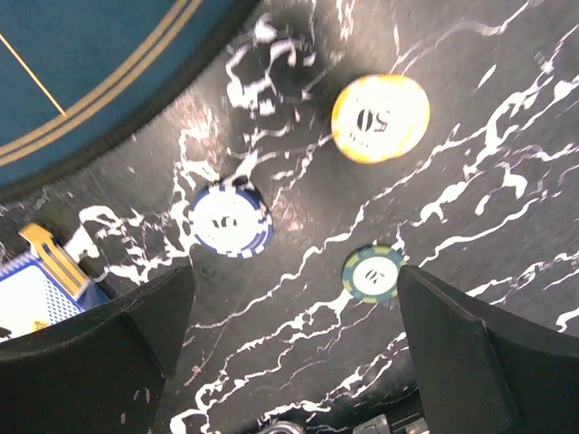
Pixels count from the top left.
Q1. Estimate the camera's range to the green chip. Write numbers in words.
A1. Two hundred thirty-one millimetres

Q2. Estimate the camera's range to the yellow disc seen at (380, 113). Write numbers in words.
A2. One hundred eighty-seven millimetres

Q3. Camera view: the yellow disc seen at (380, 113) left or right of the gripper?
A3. Right

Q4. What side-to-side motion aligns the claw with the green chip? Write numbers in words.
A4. Right: forty-seven millimetres

